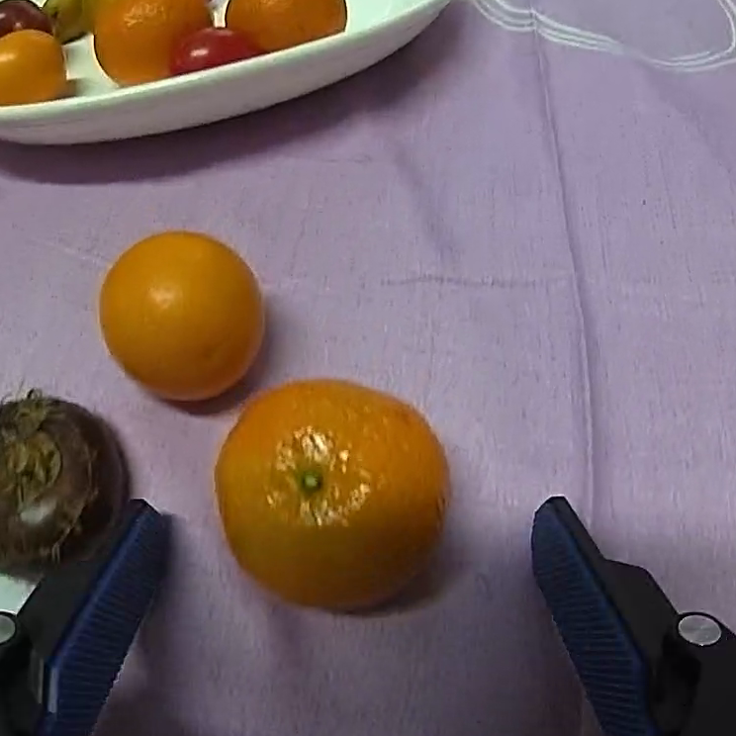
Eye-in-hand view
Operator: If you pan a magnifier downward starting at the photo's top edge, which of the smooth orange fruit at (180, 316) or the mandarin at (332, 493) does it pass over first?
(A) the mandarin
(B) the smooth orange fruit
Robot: B
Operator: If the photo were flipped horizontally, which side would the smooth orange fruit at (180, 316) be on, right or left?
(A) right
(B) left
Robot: A
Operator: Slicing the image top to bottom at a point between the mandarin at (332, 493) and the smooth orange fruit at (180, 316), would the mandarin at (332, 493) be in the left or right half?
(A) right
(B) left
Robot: A
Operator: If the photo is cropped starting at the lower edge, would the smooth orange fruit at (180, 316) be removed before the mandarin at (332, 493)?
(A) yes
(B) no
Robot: B
